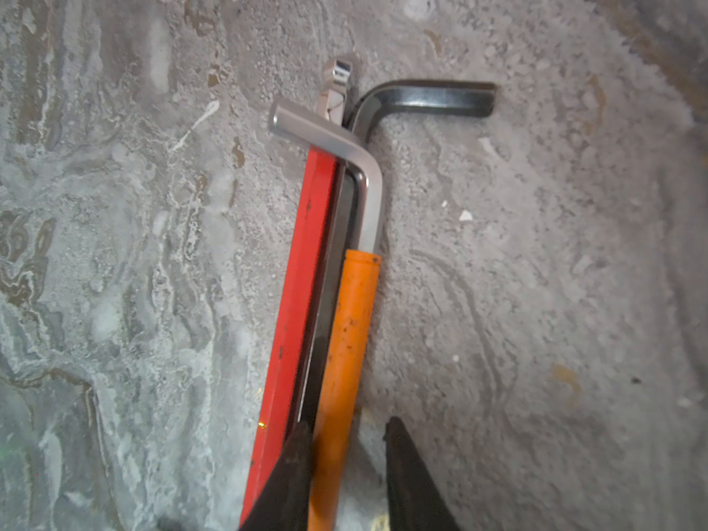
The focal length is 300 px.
Let me know if the dark L-shaped hex key at (430, 100) or the long red cutter is nearer to the fingertips.

The long red cutter

What distance along the pointing axis separates the jaws from the silver L-shaped hex key at (356, 154)? Measure in centimeters.

3.9cm

Along the viewing direction, how far away is the orange hex key at (346, 336)? Measure in centimeters.

9.2cm

Where is the orange hex key at (346, 336) left-right relative to the gripper fingers, and how far? Measure in centimeters.

0.1cm right

